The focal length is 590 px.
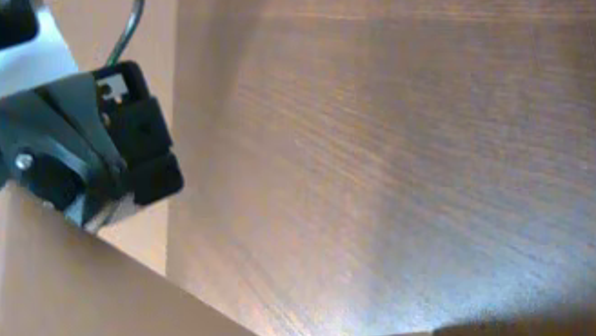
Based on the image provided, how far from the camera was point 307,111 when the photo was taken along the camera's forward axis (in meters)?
0.478

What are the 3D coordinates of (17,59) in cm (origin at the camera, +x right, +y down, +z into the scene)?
(-12.1, -4.6, 25.6)

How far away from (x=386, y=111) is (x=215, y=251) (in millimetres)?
417

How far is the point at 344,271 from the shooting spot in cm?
41.5

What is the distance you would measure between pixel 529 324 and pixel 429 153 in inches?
4.32

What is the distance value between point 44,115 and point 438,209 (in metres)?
0.200

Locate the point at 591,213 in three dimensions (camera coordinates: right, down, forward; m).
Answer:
(0.114, 0.018, 0.229)

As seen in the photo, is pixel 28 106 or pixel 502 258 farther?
pixel 502 258

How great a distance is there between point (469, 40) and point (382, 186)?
0.108 meters

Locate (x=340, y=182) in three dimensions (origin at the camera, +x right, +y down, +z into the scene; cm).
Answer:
(3.1, 1.1, 42.5)

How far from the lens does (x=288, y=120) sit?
0.519m

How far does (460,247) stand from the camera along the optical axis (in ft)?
0.987

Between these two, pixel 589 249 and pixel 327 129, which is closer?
pixel 589 249

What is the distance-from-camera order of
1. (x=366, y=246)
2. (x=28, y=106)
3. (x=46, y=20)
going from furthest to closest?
(x=366, y=246), (x=46, y=20), (x=28, y=106)

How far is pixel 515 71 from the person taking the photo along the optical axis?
27.1cm

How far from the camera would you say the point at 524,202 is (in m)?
0.263

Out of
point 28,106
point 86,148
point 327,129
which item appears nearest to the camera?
point 86,148

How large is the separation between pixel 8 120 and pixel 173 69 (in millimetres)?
755

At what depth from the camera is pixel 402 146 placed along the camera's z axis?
1.160 ft

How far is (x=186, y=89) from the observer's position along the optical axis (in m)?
0.883

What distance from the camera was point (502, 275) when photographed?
27.2cm

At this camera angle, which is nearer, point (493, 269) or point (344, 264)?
point (493, 269)

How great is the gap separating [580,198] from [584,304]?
0.042m
